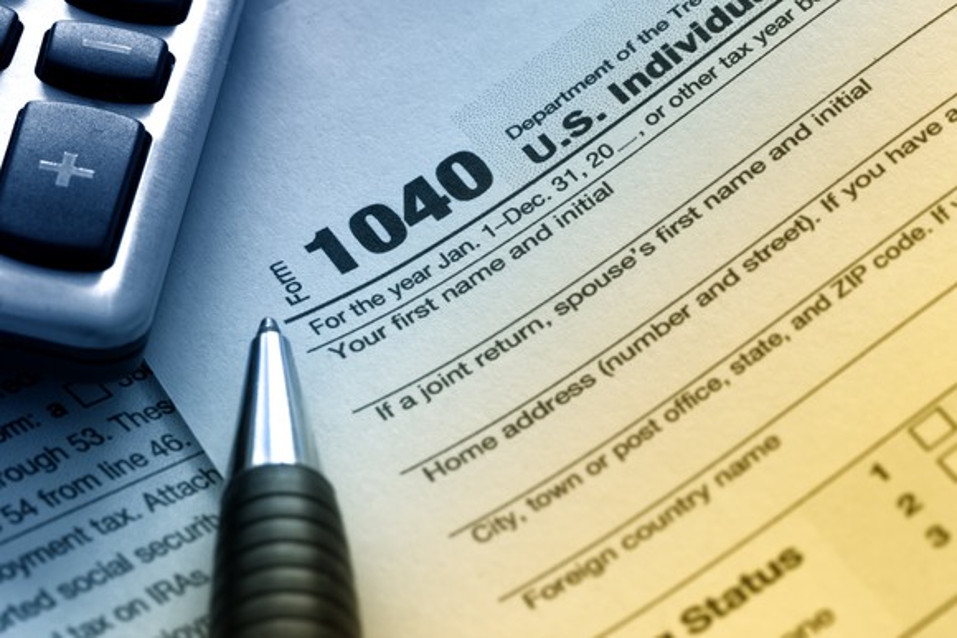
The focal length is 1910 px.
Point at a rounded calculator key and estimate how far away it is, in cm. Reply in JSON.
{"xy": [104, 61], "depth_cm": 16.3}
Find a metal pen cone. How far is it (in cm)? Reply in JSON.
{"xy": [271, 408], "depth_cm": 14.9}
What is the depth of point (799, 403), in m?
0.154
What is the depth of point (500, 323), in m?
0.160
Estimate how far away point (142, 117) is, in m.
0.163
